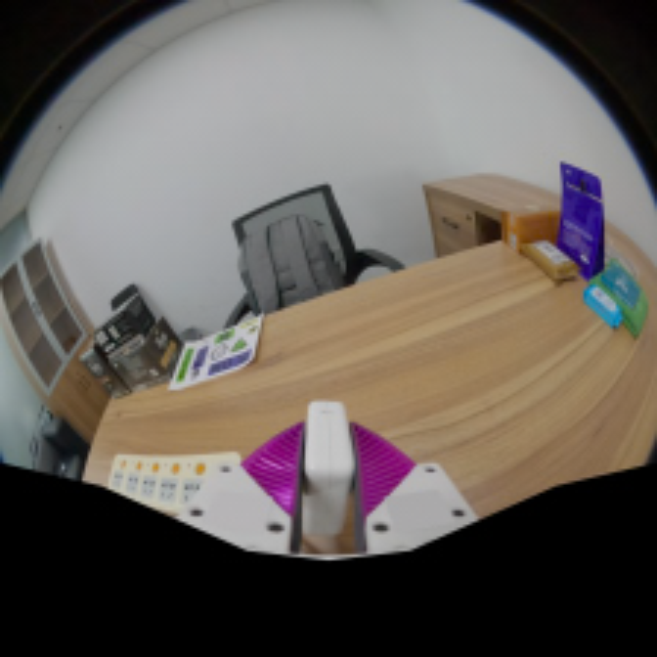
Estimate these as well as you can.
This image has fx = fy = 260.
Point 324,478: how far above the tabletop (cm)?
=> 11.4cm.
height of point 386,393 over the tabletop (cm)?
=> 0.0cm.
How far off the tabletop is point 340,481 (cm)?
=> 10.9cm.
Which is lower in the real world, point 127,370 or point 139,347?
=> Point 127,370.
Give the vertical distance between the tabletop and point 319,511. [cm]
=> 8.4cm.
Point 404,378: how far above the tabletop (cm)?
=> 0.0cm.
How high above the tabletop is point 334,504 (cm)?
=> 9.0cm.
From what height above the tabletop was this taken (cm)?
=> 22.4cm.
